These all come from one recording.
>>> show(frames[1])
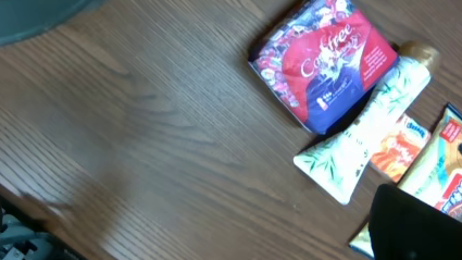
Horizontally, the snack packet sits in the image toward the right.
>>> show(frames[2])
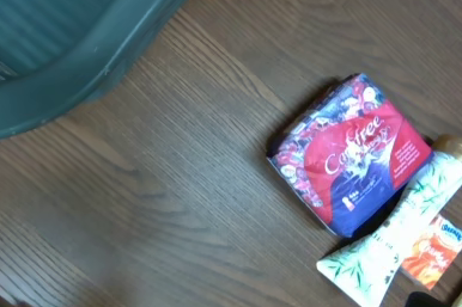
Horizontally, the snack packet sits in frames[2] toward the right.
